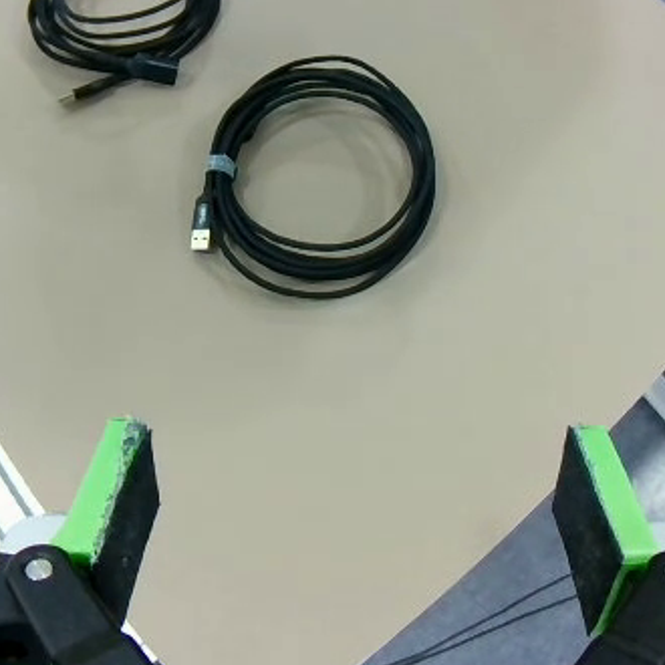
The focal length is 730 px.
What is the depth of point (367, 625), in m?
0.356
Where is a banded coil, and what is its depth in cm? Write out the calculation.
Pixel: (412, 186)
Edge pixels: (210, 147), (432, 208)
Span in the image = √((432 - 210)² + (208 - 147)²) = 230 px
Physical span ≈ 14.2 cm
Depth = focal length × physical span / span in the image = 730 × 14.2 / 230 = 45.1 cm
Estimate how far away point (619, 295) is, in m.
0.447
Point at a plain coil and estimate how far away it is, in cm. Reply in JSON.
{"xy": [192, 15], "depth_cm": 50.5}
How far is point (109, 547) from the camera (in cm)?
10.2
